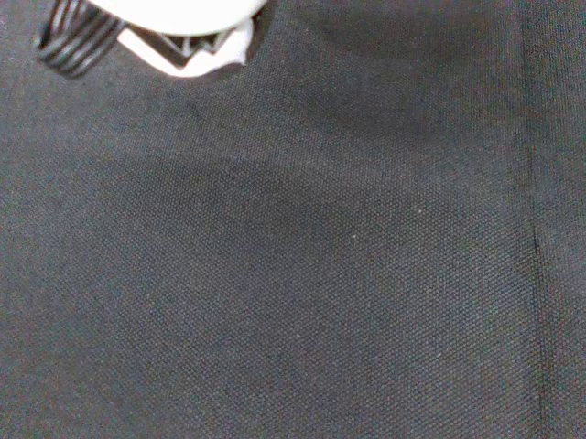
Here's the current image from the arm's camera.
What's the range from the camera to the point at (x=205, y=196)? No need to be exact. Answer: The point at (x=205, y=196) sits 15 centimetres from the camera.
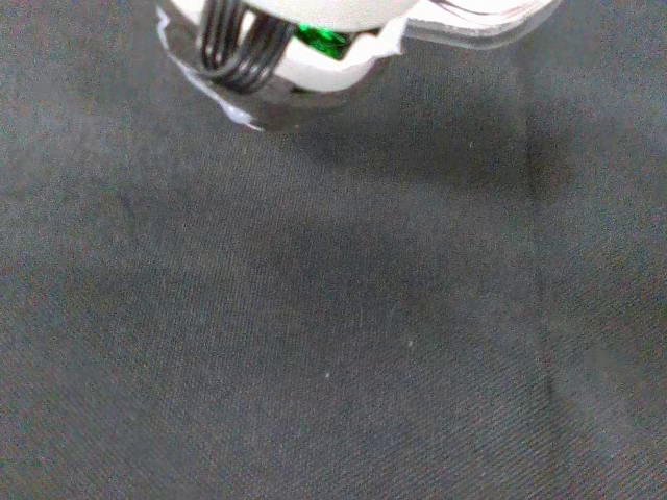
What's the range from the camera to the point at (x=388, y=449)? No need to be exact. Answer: The point at (x=388, y=449) sits 12 centimetres from the camera.
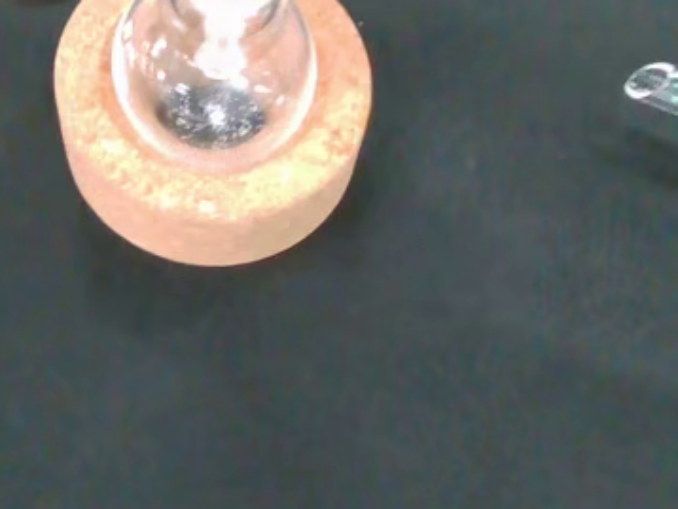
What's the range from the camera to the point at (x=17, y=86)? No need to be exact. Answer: The point at (x=17, y=86) sits 31 centimetres from the camera.
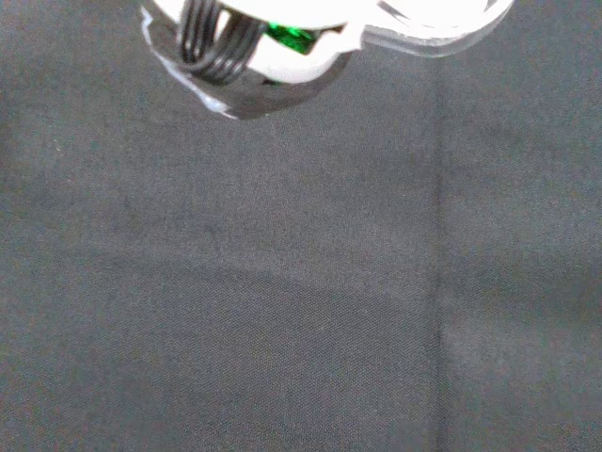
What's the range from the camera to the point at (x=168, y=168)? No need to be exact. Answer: The point at (x=168, y=168) sits 24 centimetres from the camera.
